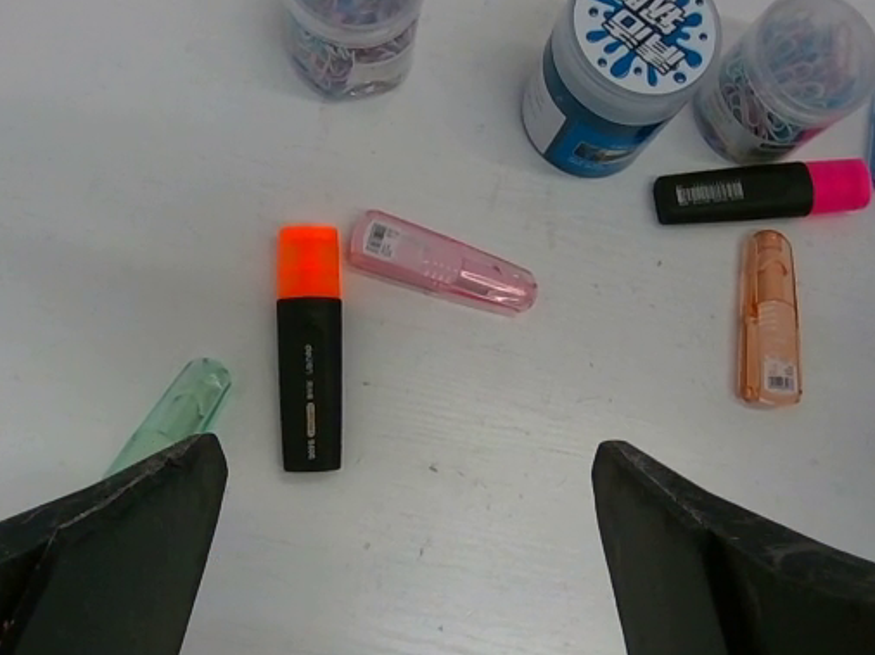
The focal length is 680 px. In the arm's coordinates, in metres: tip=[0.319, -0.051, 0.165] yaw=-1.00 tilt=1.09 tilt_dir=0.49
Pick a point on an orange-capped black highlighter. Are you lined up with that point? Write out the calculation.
Orange-capped black highlighter: at (310, 289)
Spot straight below the gripper: (365, 484)
Error right in the image ≈ -0.026 m
Error up in the image ≈ 0.080 m
Image right, in the arm's axes = (cos(yaw), sin(yaw)) = (cos(-1.00), sin(-1.00)) = (0.540, -0.841)
Image up, in the arm's axes = (-sin(yaw), cos(yaw)) = (0.841, 0.540)
Move = error right × image right + error up × image up = -0.026 × (0.540, -0.841) + 0.080 × (0.841, 0.540) = (0.053, 0.065) m
Target = tip + move = (0.319, -0.051) + (0.053, 0.065) = (0.372, 0.014) m
Length of the move = √(0.053² + 0.065²) = 0.084 m
Lined up (within 0.02 m)? 0.084 ≥ 0.02, so no
